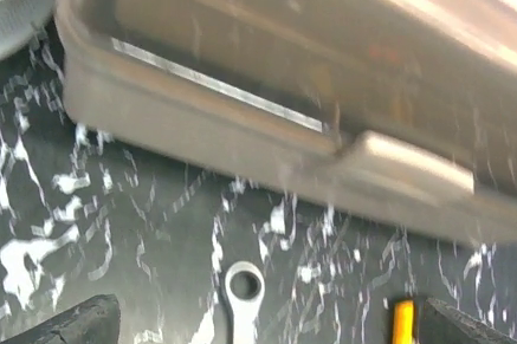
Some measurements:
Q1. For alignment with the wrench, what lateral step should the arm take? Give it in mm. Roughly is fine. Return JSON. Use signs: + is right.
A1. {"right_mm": -20}

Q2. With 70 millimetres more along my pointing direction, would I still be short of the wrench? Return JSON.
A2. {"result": true}

